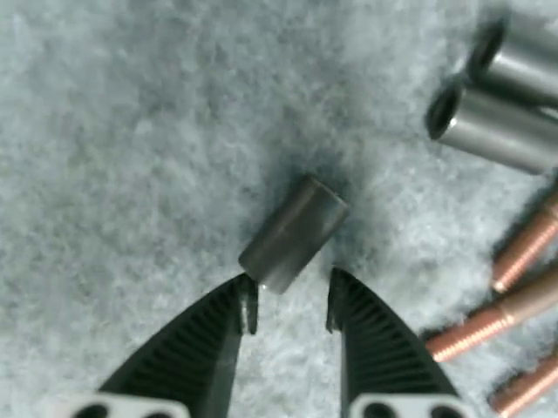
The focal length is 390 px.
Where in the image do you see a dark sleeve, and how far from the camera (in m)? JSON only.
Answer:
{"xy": [296, 233], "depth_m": 0.115}

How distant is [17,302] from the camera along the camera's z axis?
12.2 cm

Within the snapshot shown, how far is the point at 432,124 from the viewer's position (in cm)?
12.0

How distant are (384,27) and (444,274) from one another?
0.08m

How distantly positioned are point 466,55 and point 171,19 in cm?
8.7

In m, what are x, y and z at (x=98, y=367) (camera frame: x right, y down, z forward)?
(-0.062, 0.051, 0.127)

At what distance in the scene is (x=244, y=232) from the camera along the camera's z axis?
0.12 m

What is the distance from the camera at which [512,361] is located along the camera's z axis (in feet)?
0.44

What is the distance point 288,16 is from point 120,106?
55 millimetres

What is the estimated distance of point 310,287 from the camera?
12.6 cm

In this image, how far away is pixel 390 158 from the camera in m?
0.12

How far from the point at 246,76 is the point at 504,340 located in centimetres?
12.0

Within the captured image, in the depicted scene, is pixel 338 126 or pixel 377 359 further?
pixel 338 126

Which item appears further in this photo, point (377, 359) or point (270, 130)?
point (270, 130)

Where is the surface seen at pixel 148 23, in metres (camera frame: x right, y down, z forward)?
(-0.040, -0.053, 0.111)

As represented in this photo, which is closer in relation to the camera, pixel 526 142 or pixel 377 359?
pixel 377 359

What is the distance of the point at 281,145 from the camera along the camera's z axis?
0.389ft

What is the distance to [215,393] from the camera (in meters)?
0.09
